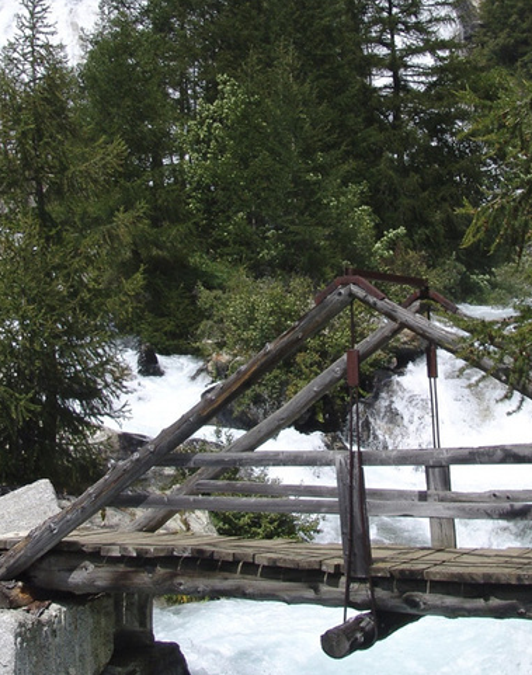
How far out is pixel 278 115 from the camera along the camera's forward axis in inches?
1067

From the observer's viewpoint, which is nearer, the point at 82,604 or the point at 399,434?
the point at 82,604

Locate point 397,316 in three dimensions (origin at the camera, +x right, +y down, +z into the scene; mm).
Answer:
(974, -153, 7822)

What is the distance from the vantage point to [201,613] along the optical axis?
13674 millimetres

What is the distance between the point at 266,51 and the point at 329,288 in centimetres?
2712

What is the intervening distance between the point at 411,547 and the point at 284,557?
129 cm

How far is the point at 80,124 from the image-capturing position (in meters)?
17.4

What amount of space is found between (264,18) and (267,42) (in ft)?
4.64

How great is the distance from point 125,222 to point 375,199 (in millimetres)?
17793

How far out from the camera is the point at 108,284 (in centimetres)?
1519

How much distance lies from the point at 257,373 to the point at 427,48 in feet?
96.2

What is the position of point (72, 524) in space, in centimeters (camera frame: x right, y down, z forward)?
(-171, 165, 886)

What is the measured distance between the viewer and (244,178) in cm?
2787

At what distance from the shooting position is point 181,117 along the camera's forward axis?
3120 centimetres

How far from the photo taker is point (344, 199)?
90.7ft

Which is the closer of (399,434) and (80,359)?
(80,359)

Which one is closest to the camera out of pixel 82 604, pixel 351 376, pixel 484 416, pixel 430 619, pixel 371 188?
pixel 351 376

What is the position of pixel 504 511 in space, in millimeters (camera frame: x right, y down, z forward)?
(1748, 1292, 7752)

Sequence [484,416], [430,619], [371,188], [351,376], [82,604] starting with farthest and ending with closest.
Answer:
1. [371,188]
2. [484,416]
3. [430,619]
4. [82,604]
5. [351,376]

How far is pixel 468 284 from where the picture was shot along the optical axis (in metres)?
32.7

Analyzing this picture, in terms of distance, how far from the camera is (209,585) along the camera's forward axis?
8.59 m

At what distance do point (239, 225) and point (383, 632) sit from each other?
20.3 meters
